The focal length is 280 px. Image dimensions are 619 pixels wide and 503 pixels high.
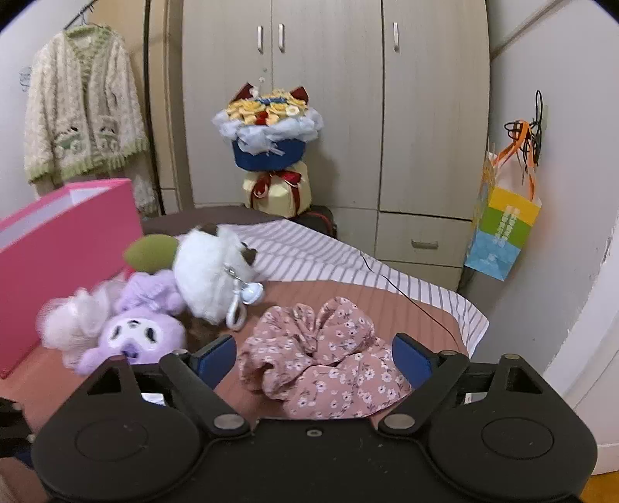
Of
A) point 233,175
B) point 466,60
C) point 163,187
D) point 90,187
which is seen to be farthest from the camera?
point 163,187

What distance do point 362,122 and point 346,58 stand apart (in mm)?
223

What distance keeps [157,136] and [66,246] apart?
1.08 meters

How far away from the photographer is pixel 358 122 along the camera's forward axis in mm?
805

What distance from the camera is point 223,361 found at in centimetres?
11.2

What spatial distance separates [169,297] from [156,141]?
118.9cm

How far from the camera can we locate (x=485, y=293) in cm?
75.3

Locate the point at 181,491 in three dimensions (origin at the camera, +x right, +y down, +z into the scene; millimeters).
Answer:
(-23, 39, 36)

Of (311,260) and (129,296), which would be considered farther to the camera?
(311,260)

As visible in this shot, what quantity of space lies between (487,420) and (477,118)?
3.168ft

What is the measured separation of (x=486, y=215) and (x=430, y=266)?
551mm

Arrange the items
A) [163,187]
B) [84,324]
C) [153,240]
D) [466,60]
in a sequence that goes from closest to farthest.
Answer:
[84,324]
[153,240]
[466,60]
[163,187]

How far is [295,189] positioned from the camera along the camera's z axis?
0.76 metres

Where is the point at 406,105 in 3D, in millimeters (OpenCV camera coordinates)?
(285, -513, 744)

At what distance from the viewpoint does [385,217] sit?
0.95m

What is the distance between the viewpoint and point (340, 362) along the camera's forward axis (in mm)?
174

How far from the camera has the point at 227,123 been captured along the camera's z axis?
24.70 inches

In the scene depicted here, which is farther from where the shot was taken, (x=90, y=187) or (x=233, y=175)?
(x=233, y=175)

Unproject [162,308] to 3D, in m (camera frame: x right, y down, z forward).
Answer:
(-0.120, 0.028, 0.207)

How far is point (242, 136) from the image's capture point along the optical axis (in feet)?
2.03

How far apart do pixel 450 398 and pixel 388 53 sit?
93.9cm

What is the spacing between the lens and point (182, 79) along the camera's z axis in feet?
2.62

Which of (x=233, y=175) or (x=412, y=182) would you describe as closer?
(x=412, y=182)
